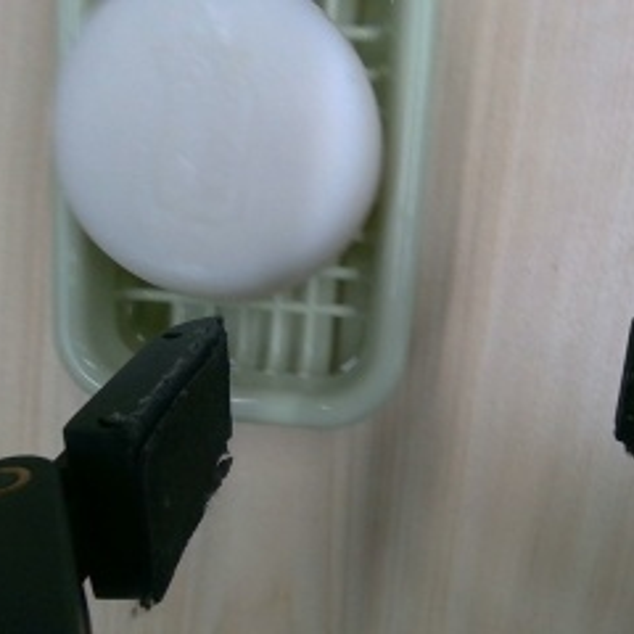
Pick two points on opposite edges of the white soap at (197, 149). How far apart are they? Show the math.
Physical span ≈ 6.2 cm
Endpoints: (56, 149), (379, 149)
Span in pixels = 379 - 56 = 323 px
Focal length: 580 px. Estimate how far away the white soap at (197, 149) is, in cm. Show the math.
Depth = focal length · physical span / span in pixels = 580 · 6.2 / 323 = 11.1 cm
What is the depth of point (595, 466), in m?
0.17
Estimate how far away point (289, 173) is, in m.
0.11
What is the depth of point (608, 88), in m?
0.15
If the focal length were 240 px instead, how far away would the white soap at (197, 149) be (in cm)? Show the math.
Depth = focal length · physical span / span in pixels = 240 · 6.2 / 323 = 4.6 cm
